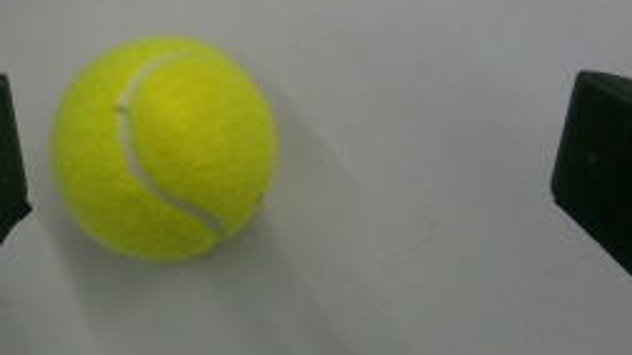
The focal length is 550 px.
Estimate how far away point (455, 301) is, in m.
0.17
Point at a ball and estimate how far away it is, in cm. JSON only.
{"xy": [166, 146], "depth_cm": 13.6}
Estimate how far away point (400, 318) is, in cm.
17.0
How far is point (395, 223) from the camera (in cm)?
18.8
